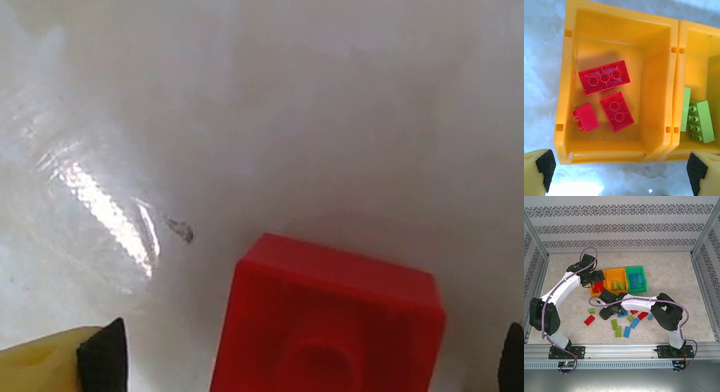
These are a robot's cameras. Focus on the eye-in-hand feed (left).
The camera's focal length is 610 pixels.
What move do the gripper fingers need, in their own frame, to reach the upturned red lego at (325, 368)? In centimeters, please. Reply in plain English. It's 0.2 centimetres to the right, 0.1 centimetres down and 0.2 centimetres back.
